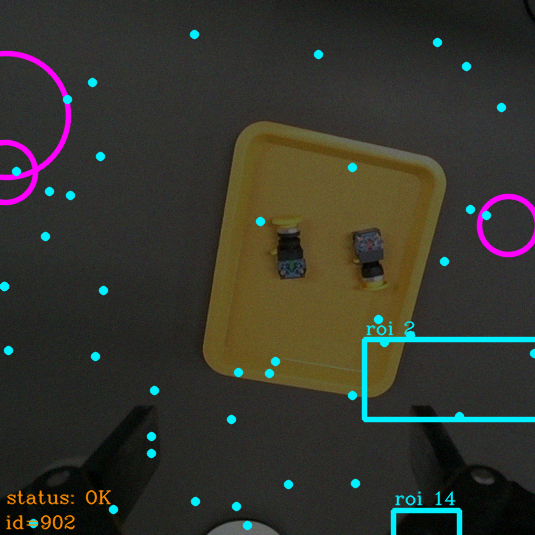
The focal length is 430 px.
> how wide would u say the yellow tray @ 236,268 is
266 millimeters
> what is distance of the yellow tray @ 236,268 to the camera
576 millimeters
